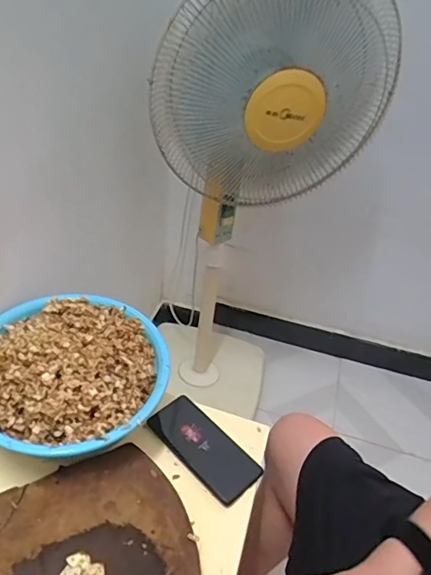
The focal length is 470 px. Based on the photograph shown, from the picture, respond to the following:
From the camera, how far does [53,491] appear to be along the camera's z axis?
52.4 cm

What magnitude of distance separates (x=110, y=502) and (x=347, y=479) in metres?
0.30

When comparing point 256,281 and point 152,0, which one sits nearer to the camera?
point 152,0

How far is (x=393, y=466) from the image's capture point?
1.18m

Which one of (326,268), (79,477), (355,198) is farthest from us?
(326,268)

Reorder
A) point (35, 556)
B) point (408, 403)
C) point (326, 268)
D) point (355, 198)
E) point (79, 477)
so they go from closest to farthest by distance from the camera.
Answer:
point (35, 556) < point (79, 477) < point (355, 198) < point (326, 268) < point (408, 403)

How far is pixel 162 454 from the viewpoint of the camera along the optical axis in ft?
2.04

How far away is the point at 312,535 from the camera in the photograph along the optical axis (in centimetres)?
60.4

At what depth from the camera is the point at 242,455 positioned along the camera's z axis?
626 millimetres

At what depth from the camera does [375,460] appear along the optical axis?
1185 mm

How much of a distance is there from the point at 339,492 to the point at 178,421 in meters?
0.23

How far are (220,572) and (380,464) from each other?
2.573ft

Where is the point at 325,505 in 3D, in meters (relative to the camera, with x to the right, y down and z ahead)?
(0.141, 0.284, 0.606)

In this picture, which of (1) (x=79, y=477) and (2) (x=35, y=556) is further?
(1) (x=79, y=477)

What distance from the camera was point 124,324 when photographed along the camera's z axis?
0.64m

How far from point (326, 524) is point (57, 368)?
397 millimetres

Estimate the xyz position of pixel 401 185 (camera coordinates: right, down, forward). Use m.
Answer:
(0.358, -0.194, 0.953)

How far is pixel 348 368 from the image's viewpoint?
4.553 ft

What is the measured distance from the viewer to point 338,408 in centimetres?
131.5

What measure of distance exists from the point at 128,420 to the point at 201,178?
46.9 centimetres

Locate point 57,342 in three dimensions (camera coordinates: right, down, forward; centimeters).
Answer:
(-19.5, 6.9, 55.8)

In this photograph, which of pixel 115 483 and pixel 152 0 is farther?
pixel 152 0

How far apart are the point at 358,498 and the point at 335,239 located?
0.61 m
